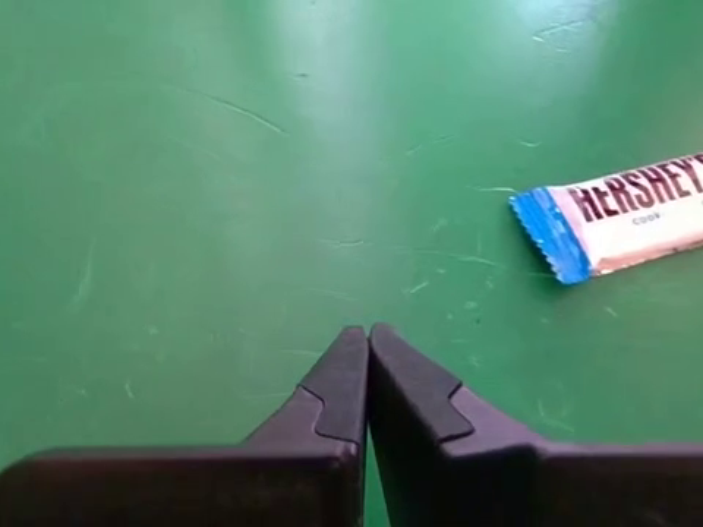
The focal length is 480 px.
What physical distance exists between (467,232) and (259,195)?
0.068m

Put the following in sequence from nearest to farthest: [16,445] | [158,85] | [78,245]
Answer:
[16,445]
[78,245]
[158,85]

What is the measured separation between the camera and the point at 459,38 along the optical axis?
18.6cm

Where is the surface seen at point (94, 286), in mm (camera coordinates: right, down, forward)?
(-78, 7, 139)

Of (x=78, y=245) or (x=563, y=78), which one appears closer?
(x=78, y=245)

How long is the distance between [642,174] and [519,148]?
38 millimetres

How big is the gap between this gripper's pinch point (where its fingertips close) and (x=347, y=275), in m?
0.039

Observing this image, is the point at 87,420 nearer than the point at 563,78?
Yes

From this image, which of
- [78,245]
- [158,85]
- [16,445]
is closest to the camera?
[16,445]

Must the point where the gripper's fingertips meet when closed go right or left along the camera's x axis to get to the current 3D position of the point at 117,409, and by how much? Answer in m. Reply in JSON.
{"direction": "left", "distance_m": 0.068}

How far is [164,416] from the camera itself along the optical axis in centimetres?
12.6

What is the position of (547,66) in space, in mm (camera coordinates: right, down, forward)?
(73, -74, 183)

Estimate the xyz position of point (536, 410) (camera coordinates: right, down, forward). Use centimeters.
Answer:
(5.1, 4.0, 13.3)

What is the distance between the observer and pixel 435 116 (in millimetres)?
171

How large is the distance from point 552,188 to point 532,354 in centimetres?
5.4

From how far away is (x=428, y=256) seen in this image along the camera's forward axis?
0.149 m

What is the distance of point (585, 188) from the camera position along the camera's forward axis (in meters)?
0.153

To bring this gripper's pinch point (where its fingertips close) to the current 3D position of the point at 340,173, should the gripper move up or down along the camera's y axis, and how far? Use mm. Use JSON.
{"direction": "up", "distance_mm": 49}

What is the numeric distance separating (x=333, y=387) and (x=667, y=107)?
174 millimetres

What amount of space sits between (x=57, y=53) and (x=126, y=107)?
4.1 cm

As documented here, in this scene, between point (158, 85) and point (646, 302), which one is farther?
point (158, 85)

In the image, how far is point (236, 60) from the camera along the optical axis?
0.176m

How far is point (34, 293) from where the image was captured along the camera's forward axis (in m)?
0.137

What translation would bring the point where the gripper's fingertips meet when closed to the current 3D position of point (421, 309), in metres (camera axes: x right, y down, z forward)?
(0.016, -0.005, 0.033)

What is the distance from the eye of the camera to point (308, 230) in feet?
0.494

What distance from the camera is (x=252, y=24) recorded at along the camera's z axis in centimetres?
18.4

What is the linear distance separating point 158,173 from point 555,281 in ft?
0.432
